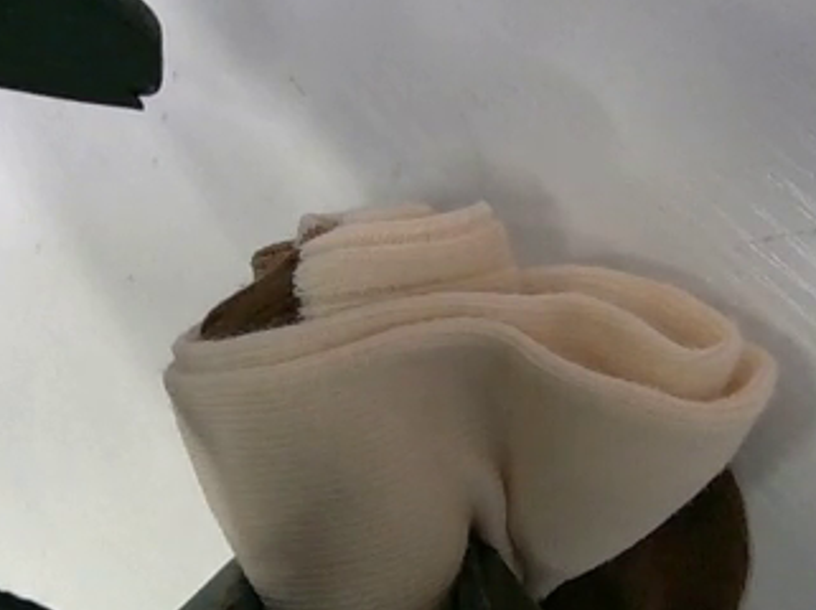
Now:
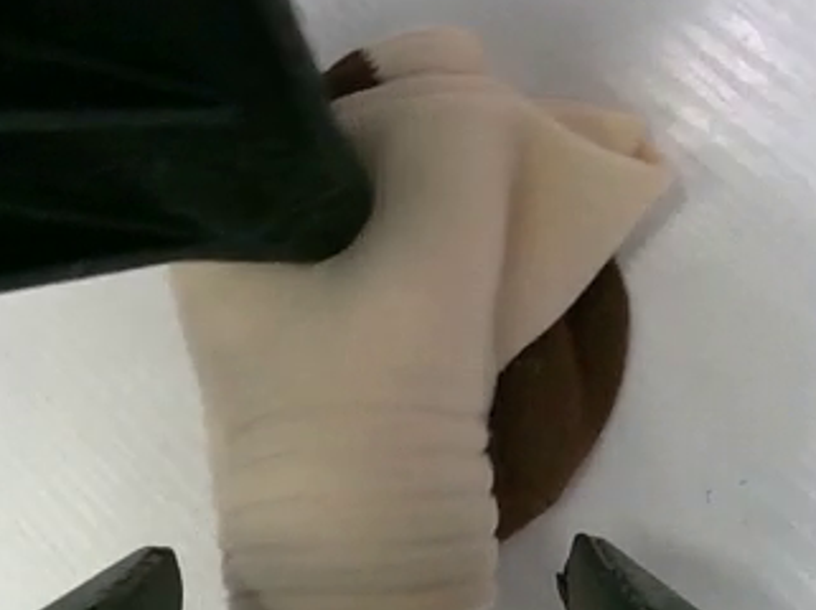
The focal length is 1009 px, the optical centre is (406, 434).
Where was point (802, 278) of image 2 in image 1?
out of view
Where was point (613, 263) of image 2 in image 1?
[721, 477]
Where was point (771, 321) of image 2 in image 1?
out of view
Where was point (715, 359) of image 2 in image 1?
out of view
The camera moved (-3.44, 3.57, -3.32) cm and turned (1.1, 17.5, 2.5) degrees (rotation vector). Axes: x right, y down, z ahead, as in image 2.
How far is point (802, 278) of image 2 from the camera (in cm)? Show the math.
Match in image 1: out of view, so can't triangulate
Estimated depth ≈ 15.8 cm
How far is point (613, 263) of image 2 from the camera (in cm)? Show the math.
Match in image 1: (721, 477)
Lens distortion: small
Without the rotation = (721, 477) rotated by (-1.1, -17.5, -2.5) degrees = (405, 488)
Shift in y = 488 − 263 = 225 px
Pixels from centre = 488 − 434 = 54 px
Depth = (focal length × move down − pixels from centre × move ahead) ÷ shift = (1009 × 3.57 − 54 × (-3.32)) ÷ 225 = (3602.13 − (-179.28)) ÷ 225 = 3781.41 ÷ 225 = 16.8 cm
